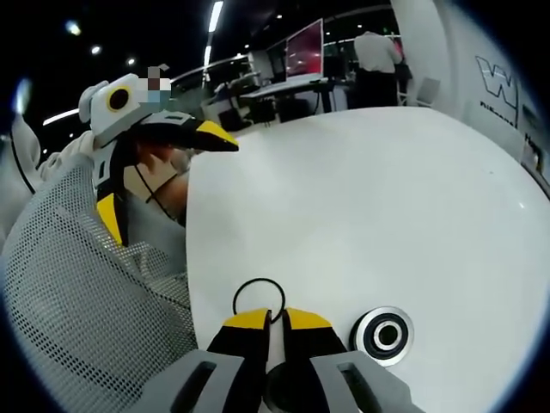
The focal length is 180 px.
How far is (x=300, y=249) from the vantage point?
0.535 ft

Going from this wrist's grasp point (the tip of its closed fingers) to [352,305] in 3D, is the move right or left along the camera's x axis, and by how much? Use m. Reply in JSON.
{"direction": "right", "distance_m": 0.052}

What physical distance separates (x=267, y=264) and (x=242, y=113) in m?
3.905

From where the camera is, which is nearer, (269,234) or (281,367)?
(281,367)

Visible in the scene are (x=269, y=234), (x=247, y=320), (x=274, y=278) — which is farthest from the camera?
(x=269, y=234)

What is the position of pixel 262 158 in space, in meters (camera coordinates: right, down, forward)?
(-0.027, -0.108, 0.315)

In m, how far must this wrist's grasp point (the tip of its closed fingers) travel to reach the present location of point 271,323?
0.019

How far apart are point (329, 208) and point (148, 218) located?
0.711ft

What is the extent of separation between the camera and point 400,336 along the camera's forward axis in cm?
7.3

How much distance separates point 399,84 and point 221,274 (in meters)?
2.543

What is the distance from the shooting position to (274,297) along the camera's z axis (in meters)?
0.135

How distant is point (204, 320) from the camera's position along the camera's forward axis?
5.03 inches

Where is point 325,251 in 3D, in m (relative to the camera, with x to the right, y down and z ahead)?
(0.042, 0.030, 0.156)

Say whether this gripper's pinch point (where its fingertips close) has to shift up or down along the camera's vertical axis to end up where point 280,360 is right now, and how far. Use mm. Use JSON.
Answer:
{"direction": "down", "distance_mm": 36}

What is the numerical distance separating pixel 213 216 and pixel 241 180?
0.261ft

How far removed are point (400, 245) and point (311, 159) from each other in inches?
7.56

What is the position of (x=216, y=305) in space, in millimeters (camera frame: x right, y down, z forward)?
(-52, 74, 137)

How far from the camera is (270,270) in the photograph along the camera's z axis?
154 millimetres

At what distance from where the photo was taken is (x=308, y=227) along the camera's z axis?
180 mm

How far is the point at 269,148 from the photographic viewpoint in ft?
1.133

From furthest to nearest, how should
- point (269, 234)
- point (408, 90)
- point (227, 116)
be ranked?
point (227, 116), point (408, 90), point (269, 234)

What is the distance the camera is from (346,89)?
1493 mm

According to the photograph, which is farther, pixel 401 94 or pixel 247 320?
pixel 401 94

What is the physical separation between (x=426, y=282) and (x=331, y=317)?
0.292ft

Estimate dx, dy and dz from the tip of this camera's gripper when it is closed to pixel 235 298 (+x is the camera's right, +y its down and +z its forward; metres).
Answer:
(-0.039, 0.005, 0.014)

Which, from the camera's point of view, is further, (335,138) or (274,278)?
(335,138)

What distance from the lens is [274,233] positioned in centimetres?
18.3
